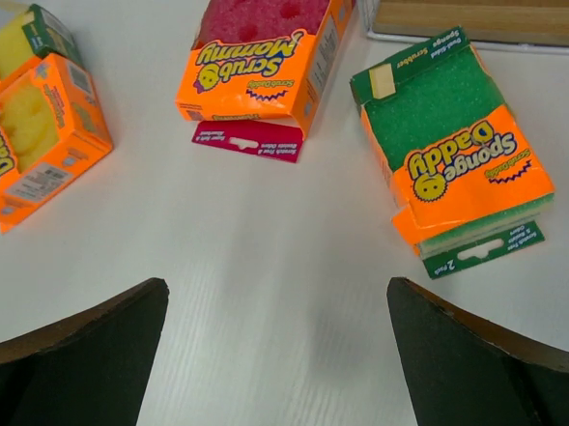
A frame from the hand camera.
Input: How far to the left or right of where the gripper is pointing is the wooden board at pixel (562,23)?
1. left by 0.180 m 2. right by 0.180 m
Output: 2.
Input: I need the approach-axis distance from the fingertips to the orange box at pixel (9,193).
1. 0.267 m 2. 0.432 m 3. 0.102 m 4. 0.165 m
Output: 4.
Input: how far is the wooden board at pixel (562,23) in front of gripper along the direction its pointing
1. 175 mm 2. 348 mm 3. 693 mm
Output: 1.
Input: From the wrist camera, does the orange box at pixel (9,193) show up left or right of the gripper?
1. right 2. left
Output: 2.
